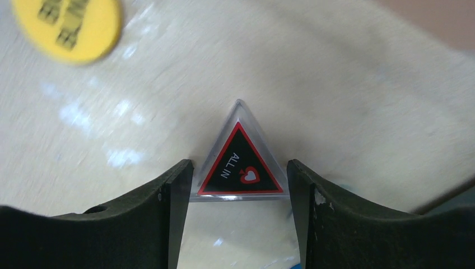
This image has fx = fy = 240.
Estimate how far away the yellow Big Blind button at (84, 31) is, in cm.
11.8
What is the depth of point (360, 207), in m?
0.076
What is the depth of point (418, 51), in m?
0.133
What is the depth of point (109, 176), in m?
0.156
